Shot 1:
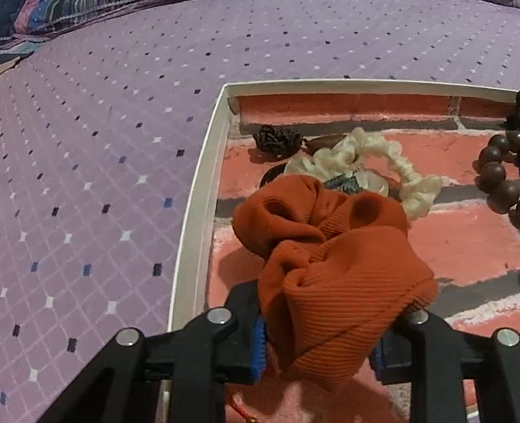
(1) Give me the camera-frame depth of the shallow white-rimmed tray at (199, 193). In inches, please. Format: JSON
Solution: {"value_in": 6.7}
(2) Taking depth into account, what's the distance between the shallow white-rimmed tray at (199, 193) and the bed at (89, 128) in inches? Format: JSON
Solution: {"value_in": 8.2}
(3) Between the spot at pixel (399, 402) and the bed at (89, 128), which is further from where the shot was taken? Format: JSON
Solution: {"value": "bed at (89, 128)"}
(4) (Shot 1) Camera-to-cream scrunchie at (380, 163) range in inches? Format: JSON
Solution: {"value_in": 7.5}
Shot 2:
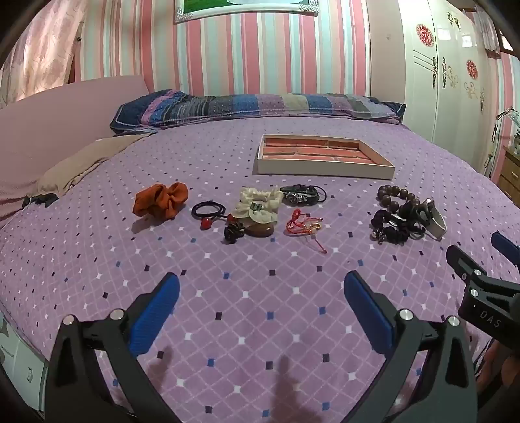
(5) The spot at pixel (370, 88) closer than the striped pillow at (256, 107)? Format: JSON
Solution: {"value": false}
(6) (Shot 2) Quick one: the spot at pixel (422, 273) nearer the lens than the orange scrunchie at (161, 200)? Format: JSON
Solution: {"value": true}
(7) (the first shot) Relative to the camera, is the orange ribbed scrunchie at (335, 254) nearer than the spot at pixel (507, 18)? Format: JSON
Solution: {"value": true}
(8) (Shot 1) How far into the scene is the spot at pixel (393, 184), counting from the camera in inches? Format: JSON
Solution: {"value_in": 7.1}
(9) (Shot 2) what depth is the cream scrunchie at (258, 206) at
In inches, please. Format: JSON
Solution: {"value_in": 11.5}
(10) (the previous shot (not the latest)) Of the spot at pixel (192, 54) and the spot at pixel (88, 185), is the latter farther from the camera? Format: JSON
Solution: {"value": false}
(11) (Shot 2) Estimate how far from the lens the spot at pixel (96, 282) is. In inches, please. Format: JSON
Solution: {"value_in": 7.5}
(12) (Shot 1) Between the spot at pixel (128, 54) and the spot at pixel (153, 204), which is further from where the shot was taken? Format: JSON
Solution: {"value": "spot at pixel (128, 54)"}
